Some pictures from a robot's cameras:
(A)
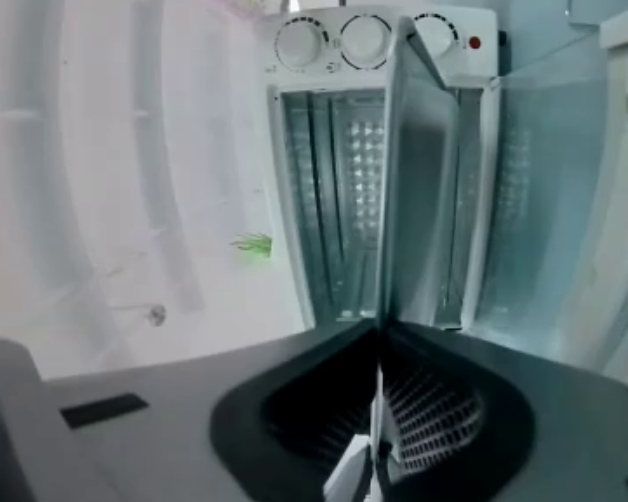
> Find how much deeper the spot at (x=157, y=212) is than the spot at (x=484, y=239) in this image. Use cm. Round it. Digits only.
285
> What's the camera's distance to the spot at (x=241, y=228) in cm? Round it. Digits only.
437
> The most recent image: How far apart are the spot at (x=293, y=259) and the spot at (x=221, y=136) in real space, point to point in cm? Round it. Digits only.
406
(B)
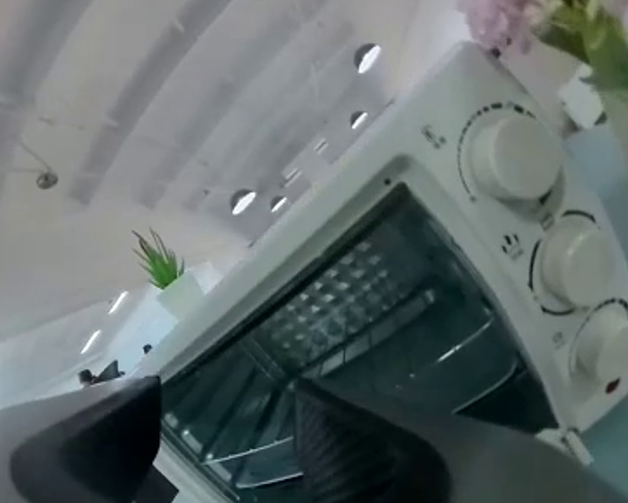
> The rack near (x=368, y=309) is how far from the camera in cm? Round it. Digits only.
40
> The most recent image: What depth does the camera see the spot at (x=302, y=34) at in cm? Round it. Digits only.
338
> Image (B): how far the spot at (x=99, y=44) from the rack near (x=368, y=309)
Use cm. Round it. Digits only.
302
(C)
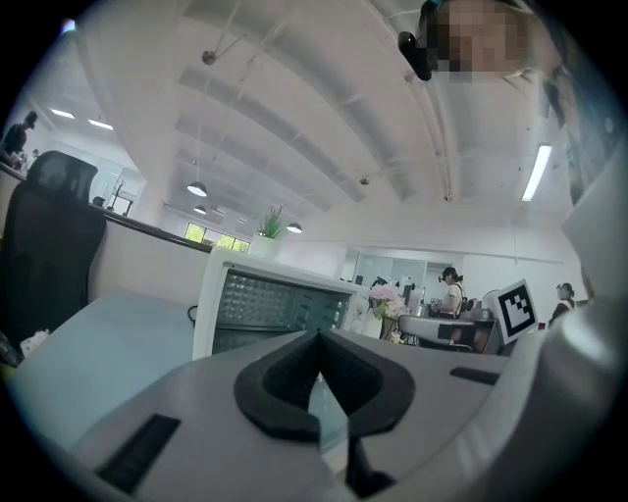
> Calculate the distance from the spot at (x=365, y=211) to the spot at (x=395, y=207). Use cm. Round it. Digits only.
86
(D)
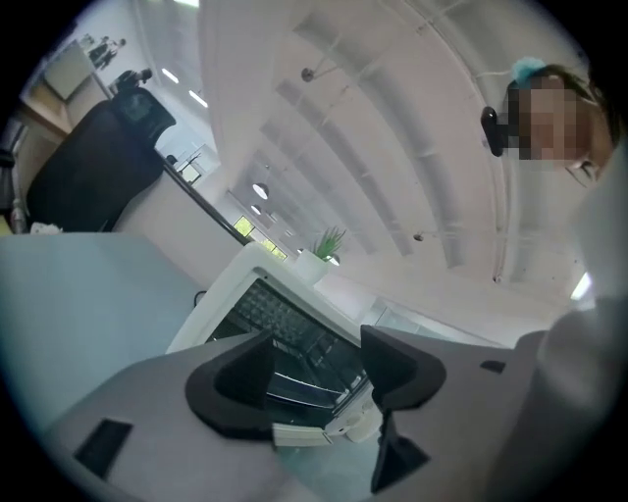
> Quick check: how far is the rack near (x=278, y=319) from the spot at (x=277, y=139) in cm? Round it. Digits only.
419
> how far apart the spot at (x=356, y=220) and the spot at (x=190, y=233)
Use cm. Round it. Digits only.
409
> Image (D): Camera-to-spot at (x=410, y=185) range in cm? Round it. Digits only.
234
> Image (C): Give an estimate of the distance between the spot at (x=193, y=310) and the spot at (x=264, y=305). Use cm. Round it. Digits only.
29
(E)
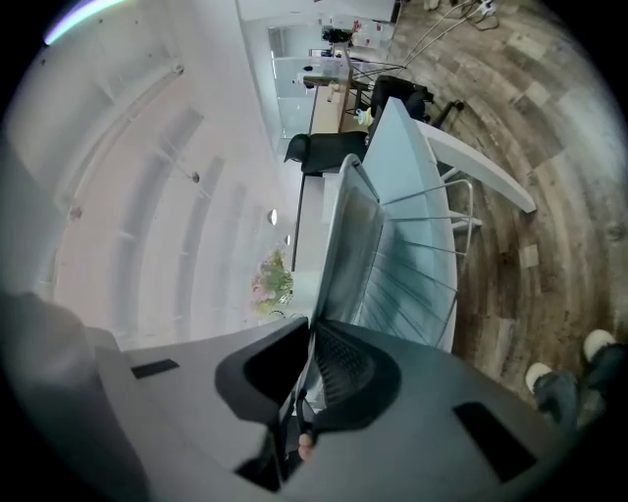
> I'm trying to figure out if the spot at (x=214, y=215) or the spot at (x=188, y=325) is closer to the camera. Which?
spot at (x=188, y=325)
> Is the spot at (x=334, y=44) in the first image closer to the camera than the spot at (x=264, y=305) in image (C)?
yes
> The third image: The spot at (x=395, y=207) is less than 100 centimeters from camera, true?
no
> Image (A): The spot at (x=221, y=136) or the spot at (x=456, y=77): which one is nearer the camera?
spot at (x=456, y=77)
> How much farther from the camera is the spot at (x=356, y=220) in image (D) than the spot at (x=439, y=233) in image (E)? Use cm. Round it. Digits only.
396
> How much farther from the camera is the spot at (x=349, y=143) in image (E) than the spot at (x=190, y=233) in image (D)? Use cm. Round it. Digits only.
46
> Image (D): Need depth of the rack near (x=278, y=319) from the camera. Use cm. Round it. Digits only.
40
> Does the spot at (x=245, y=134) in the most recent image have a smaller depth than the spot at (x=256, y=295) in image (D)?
no
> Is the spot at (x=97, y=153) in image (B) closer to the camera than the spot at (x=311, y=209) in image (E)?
no
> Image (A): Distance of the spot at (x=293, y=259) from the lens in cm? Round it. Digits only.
33
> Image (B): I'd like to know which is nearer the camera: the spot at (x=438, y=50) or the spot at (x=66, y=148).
spot at (x=66, y=148)
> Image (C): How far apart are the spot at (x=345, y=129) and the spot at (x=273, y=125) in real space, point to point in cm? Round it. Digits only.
145
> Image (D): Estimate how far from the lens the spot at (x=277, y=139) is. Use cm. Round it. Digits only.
311
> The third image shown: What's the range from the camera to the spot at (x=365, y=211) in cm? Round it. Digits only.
414
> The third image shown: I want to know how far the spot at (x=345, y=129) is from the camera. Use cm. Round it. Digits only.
216
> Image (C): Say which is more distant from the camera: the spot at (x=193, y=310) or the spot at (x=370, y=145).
spot at (x=370, y=145)
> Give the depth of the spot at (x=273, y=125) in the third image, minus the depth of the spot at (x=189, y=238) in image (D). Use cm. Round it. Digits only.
192
